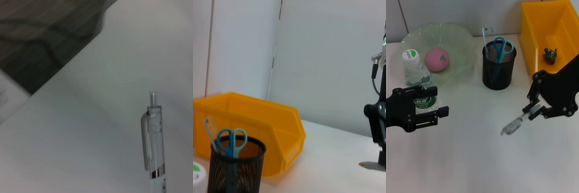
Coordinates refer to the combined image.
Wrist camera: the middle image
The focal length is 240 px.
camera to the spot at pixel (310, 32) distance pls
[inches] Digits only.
34.9

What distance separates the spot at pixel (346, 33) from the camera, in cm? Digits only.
84.9

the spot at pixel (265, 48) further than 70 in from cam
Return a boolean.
False

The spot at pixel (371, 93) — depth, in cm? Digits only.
85.6

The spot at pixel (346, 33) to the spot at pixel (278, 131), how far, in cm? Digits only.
45.3

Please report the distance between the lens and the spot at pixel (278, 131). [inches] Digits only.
23.2

